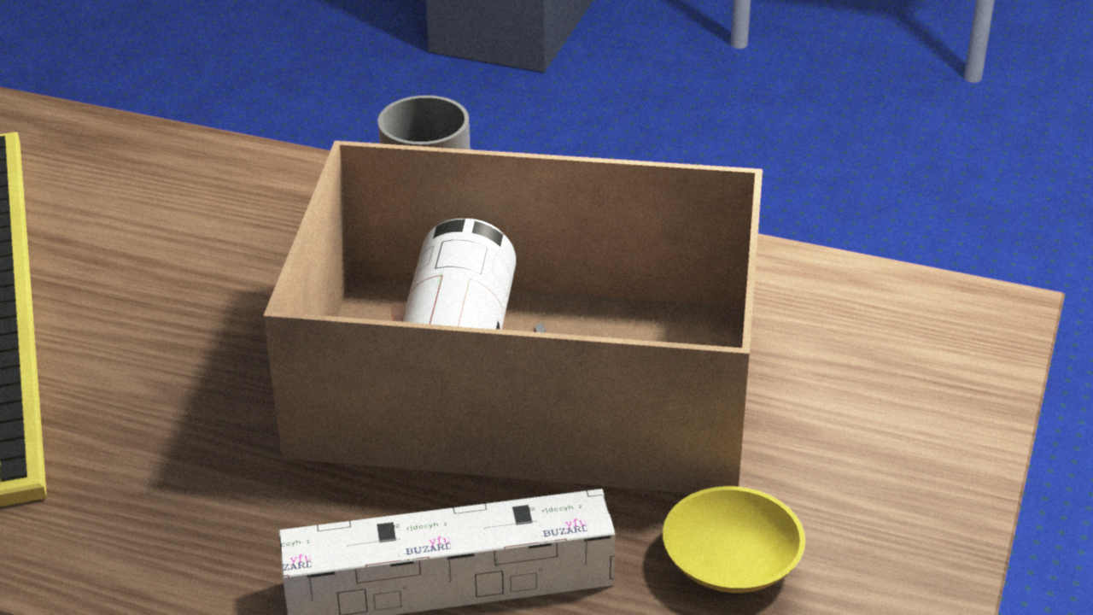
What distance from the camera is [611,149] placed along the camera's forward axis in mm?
2756

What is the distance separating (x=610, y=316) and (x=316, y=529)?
31.8 centimetres

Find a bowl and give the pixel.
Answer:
[733, 538]

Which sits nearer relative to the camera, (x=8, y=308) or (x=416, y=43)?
(x=8, y=308)

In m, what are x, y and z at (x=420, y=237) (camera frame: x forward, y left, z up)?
(1.323, 0.091, 0.051)

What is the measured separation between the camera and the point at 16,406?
1.221 meters

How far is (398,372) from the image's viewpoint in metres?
1.145

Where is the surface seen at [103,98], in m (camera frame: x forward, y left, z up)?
(2.879, 0.698, 0.329)

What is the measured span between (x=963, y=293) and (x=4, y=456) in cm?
68.4

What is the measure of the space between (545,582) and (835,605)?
0.175 metres

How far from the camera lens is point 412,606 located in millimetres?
1092

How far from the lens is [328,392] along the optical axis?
1.163m

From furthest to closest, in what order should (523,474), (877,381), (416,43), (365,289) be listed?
1. (416,43)
2. (365,289)
3. (877,381)
4. (523,474)

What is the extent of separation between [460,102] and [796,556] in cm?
184.9

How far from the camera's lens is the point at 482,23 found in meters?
2.911

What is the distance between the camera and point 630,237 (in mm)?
1298

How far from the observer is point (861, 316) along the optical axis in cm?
131.9

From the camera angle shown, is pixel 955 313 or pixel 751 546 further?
pixel 955 313
